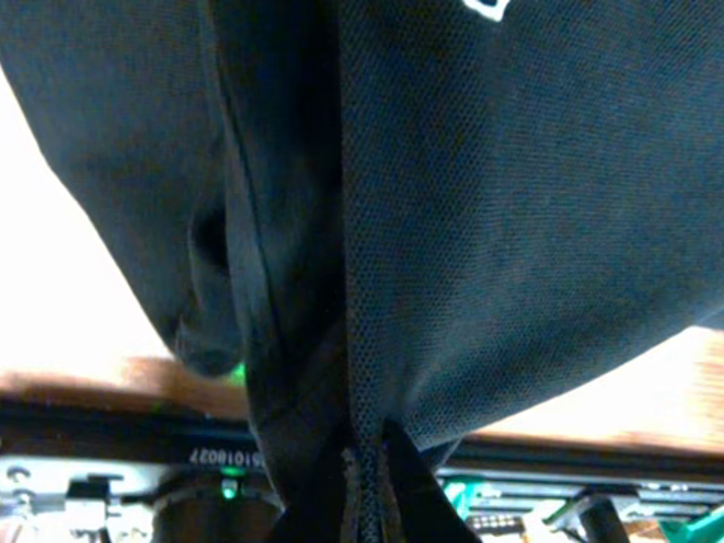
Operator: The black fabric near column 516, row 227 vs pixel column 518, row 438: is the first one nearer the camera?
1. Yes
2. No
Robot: 1.
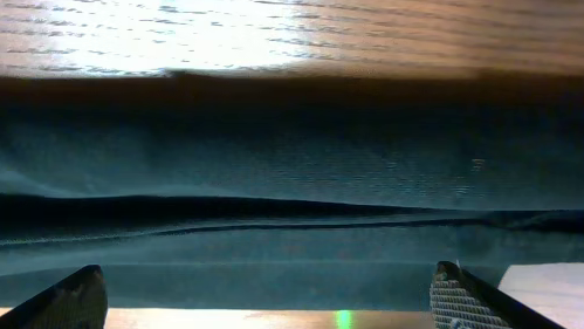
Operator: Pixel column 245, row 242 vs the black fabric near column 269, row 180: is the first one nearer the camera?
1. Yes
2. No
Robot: 2.
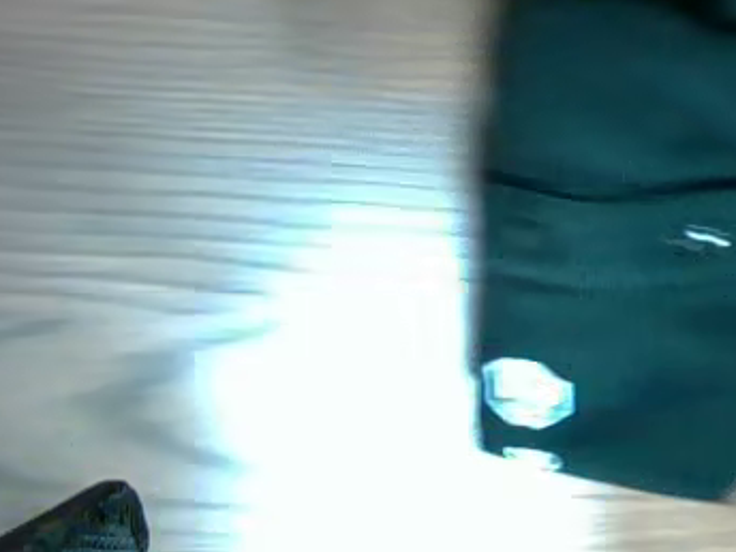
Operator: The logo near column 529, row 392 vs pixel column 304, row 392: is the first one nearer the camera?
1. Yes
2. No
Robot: 1.
